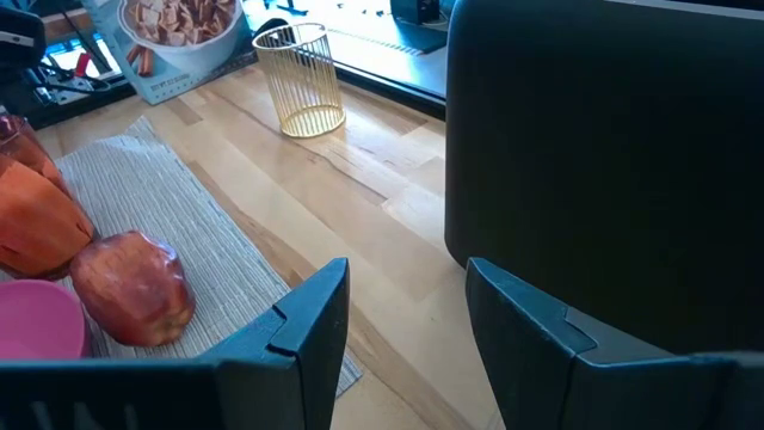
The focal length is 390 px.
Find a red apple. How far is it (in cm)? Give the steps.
Pixel: (136, 298)
Endpoints: (112, 237), (153, 345)
Apparent span = √((153 - 112)² + (345 - 237)²) = 116 px
True span ≈ 7.4 cm
Depth = focal length × true span / apparent span = 390 × 7.4 / 116 = 24.9 cm
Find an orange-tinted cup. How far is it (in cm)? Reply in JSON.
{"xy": [45, 226], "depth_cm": 30.0}
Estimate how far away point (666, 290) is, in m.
0.137
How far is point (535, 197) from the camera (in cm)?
17.4
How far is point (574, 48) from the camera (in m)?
0.131
